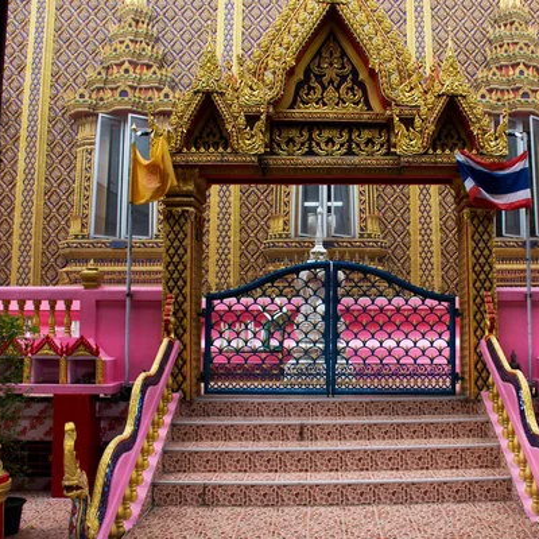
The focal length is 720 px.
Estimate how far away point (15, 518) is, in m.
5.816
